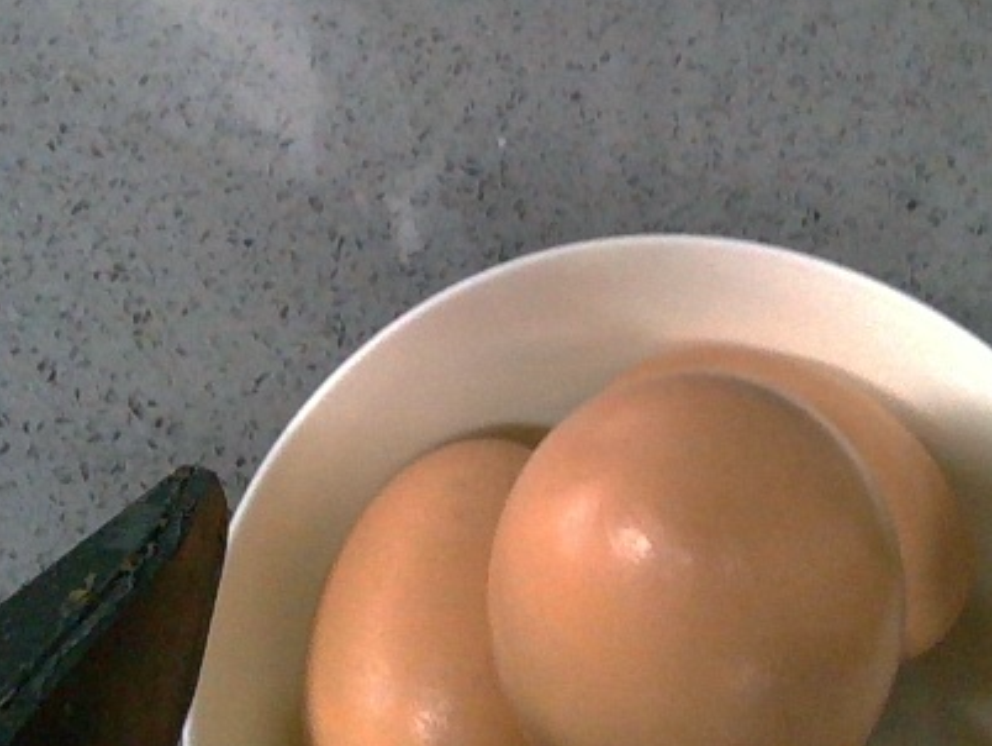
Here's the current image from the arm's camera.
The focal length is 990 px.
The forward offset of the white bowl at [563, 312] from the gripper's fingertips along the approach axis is 5cm.
